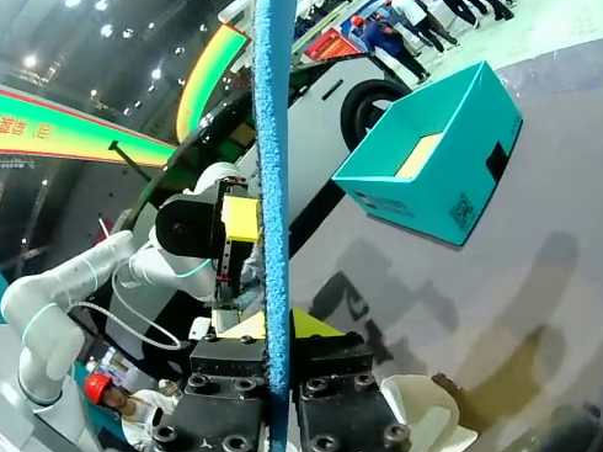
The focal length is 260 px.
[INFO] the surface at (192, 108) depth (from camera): 18.1 ft
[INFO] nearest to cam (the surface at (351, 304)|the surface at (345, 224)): The surface at (351, 304)
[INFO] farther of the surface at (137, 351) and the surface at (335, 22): The surface at (335, 22)
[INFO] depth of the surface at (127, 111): 16.4 ft
